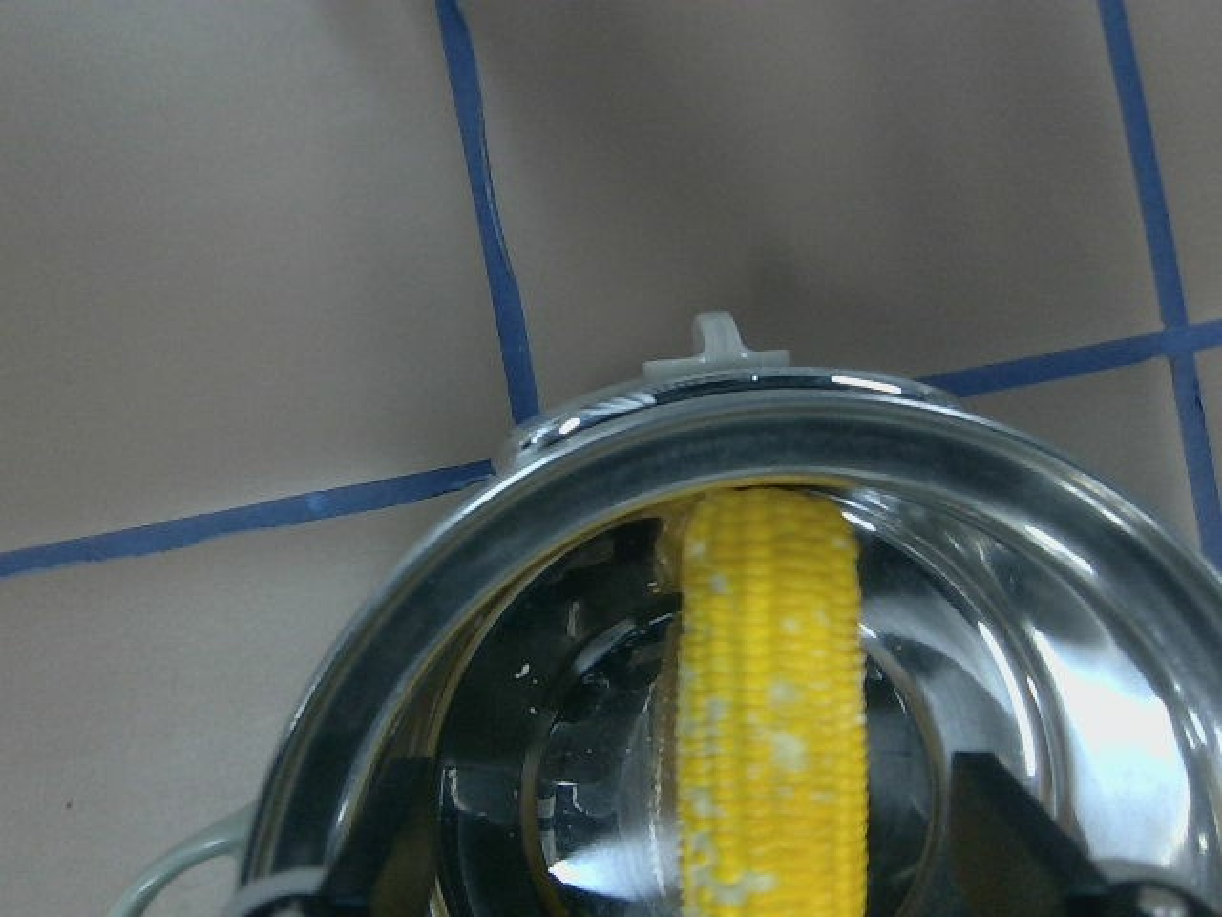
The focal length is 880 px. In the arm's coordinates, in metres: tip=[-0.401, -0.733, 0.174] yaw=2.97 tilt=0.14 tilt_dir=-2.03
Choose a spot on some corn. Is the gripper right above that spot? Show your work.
Corn: at (770, 730)
Where the gripper would land: (641, 654)
Offset right in the picture ≈ 0.031 m
Offset up in the picture ≈ -0.013 m
Picture right, in the arm's axes = (cos(yaw), sin(yaw)) = (cos(2.97), sin(2.97)) = (-0.985, 0.171)
Picture up, in the arm's axes = (-sin(yaw), cos(yaw)) = (-0.171, -0.985)
Move = offset right * picture right + offset up * picture up = 0.031 * (-0.985, 0.171) + (-0.013) * (-0.171, -0.985) = (-0.028, 0.018) m
Goal = tip + move = (-0.401, -0.733) + (-0.028, 0.018) = (-0.429, -0.715) m
Distance to move = sqrt((-0.028)^2 + 0.018^2) = 0.033 m
Lined up (within 0.02 m)? 0.033 >= 0.02, so no
